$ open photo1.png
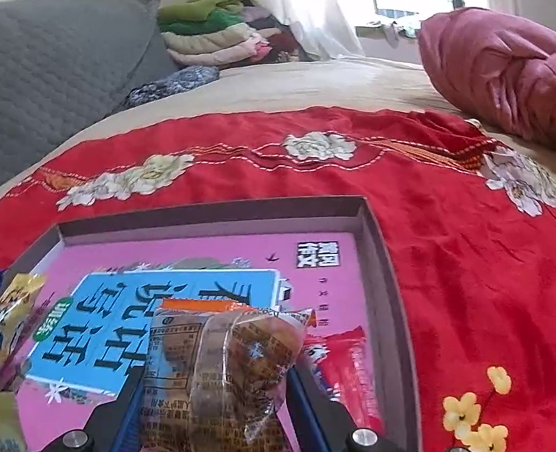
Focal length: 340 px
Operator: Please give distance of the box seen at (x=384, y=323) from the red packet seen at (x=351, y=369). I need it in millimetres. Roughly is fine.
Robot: 49 millimetres
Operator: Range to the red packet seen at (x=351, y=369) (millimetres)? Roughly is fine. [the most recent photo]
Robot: 126 millimetres
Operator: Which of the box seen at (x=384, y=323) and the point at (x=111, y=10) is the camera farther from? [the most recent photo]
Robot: The point at (x=111, y=10)
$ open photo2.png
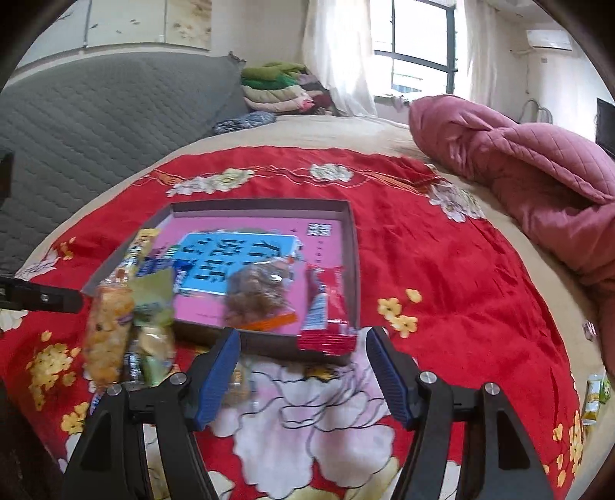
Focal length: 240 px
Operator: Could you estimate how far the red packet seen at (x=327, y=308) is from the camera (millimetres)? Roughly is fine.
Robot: 162 millimetres
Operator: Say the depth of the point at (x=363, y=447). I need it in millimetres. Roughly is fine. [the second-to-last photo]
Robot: 66 millimetres
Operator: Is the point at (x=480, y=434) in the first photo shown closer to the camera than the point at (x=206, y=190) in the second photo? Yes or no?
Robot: Yes
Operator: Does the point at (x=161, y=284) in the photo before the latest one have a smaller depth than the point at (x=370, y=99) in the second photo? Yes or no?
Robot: Yes
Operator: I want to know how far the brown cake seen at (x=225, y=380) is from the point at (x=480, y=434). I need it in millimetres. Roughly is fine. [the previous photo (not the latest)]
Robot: 127 millimetres
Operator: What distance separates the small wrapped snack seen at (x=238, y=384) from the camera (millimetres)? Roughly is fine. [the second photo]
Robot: 139 millimetres
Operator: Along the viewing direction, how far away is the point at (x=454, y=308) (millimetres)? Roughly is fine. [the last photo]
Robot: 213 millimetres
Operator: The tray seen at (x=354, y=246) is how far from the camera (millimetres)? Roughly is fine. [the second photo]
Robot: 239 millimetres
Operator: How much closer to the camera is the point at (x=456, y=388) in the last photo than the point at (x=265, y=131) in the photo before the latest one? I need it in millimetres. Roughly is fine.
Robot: 441 millimetres
